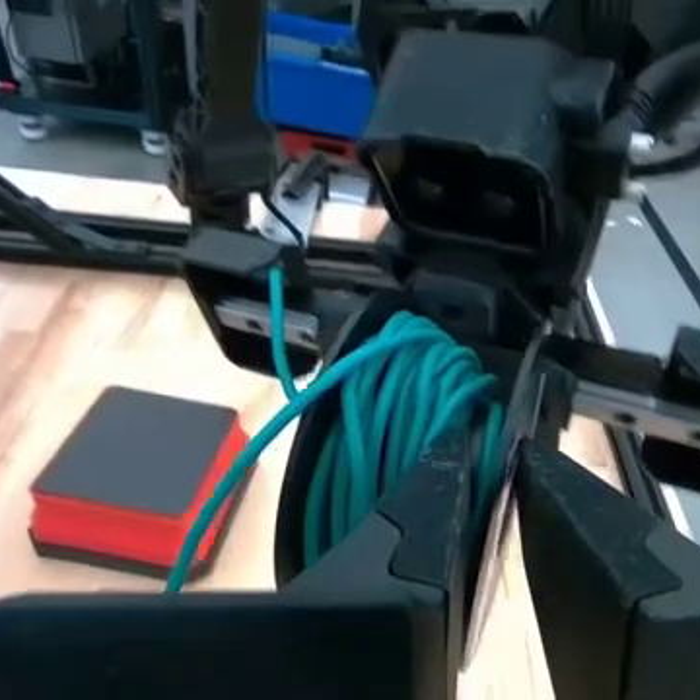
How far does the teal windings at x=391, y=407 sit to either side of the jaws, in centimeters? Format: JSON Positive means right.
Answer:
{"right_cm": -1.9}
